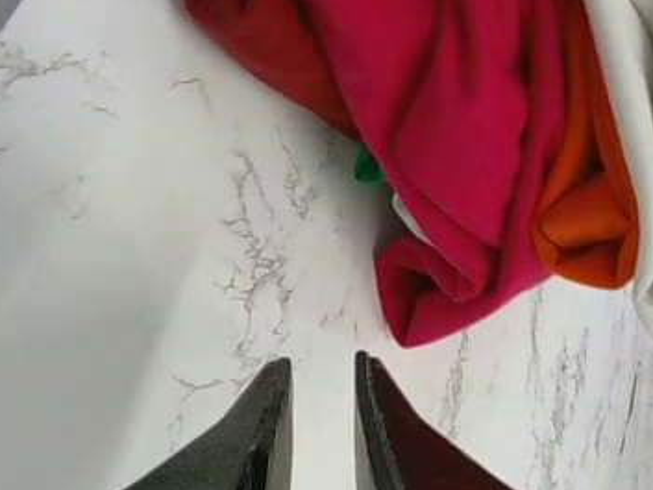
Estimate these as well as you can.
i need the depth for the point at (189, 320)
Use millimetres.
218 millimetres

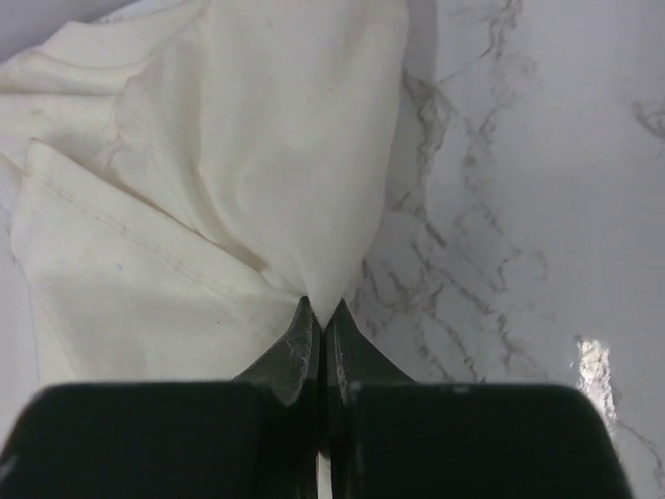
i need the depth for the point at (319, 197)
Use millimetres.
149 millimetres

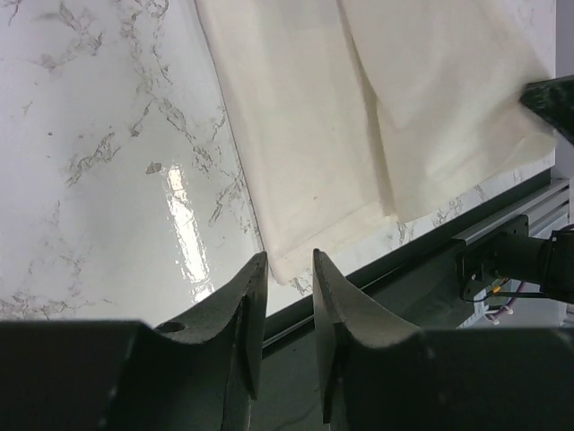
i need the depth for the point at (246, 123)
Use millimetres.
266 millimetres

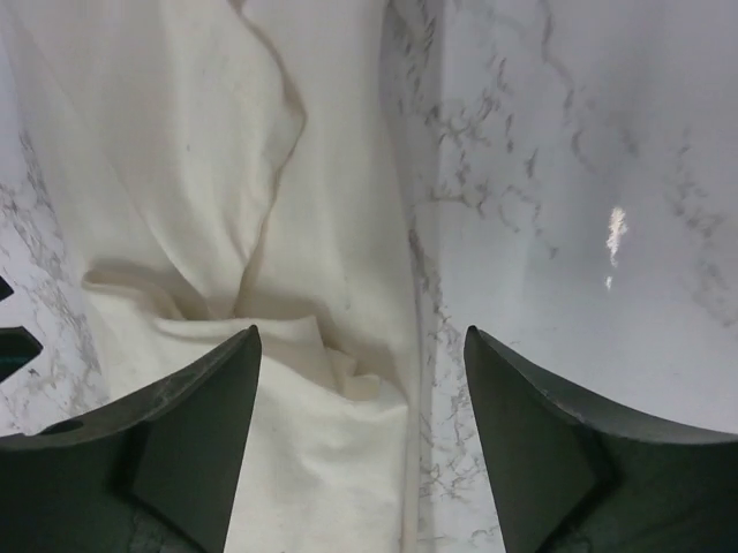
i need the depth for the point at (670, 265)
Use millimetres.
156 millimetres

